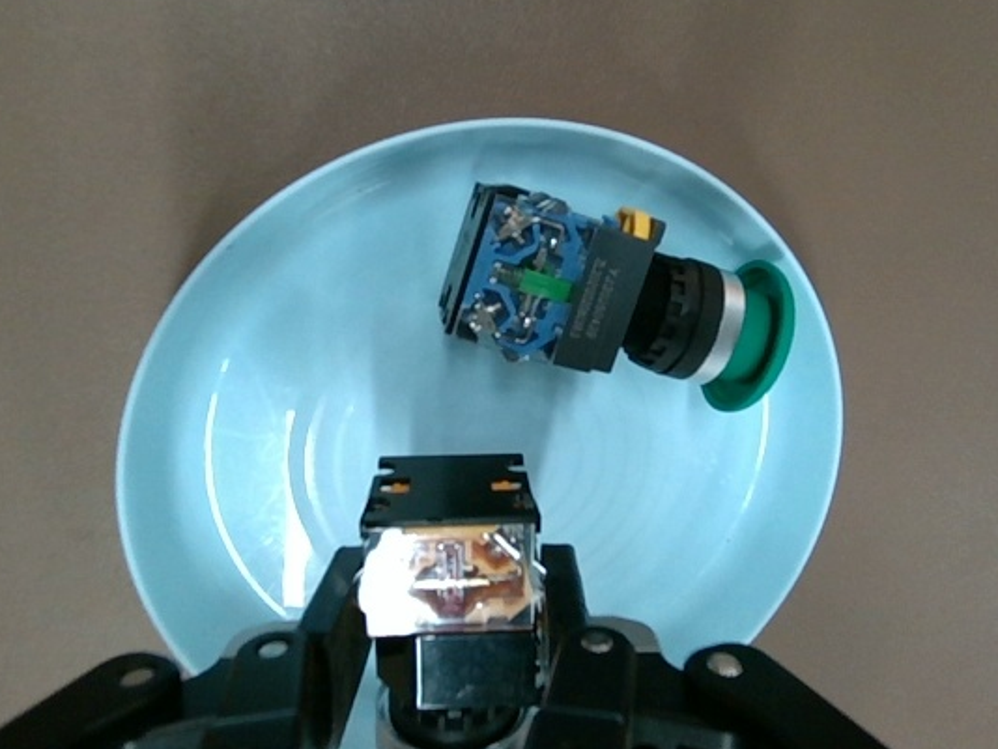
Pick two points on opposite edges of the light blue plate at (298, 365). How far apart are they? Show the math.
True size ≈ 17.3 cm
Edge pixels: (130, 398), (840, 387)
Apparent size = √((840 − 130)² + (398 − 387)²) = 710 px
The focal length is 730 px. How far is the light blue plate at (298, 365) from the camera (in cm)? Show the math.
Distance = focal length × true size / apparent size = 730 × 17.3 / 710 = 17.8 cm
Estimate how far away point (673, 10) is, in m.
0.174
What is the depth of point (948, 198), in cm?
20.2
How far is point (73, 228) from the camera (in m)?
0.165
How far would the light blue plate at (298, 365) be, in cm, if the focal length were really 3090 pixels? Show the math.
Distance = focal length × true size / apparent size = 3090 × 17.3 / 710 = 75.3 cm
